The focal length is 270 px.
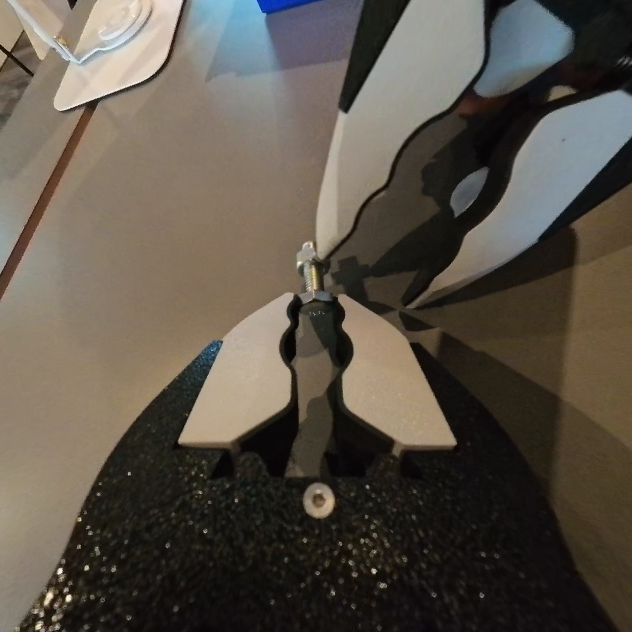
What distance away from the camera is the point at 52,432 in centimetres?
18.0

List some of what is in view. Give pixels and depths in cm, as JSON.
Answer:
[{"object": "table", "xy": [171, 239], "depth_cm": 20.1}, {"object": "nut", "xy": [305, 257], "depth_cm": 13.0}]

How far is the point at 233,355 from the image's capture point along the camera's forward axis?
8.8 centimetres

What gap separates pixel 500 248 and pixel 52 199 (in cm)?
38.1

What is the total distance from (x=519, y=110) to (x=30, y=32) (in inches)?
112.48

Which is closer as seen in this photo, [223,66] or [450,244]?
[450,244]

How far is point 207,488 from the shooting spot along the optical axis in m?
0.051

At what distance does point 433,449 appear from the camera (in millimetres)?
63

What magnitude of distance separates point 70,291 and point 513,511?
29.7 centimetres

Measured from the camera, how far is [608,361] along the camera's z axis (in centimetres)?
10.8

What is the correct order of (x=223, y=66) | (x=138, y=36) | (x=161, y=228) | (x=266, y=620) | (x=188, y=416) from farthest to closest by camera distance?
(x=138, y=36), (x=223, y=66), (x=161, y=228), (x=188, y=416), (x=266, y=620)

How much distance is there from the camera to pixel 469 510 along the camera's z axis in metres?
0.049

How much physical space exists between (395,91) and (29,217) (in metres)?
0.366

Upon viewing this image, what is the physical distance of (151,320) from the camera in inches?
7.24

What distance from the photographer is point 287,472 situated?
0.131 meters

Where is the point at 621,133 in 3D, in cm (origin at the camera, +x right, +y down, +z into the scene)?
(9.0, -5.4, 7.8)

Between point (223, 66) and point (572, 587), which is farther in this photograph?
point (223, 66)

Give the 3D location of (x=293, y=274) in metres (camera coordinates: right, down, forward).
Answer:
(-0.014, -0.026, 0.163)
